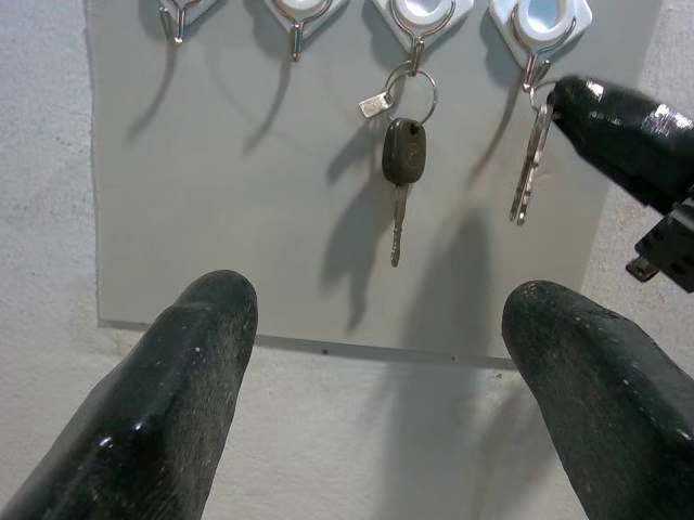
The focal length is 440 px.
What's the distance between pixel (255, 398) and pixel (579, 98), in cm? 25.0
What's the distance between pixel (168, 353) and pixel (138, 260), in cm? 22.0
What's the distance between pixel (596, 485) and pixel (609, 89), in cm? 17.3
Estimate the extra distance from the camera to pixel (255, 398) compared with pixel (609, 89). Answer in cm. 10.3
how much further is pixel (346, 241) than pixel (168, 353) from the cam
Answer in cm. 19.1
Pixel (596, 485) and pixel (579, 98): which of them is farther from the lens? pixel (579, 98)
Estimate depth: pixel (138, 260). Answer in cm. 26.1
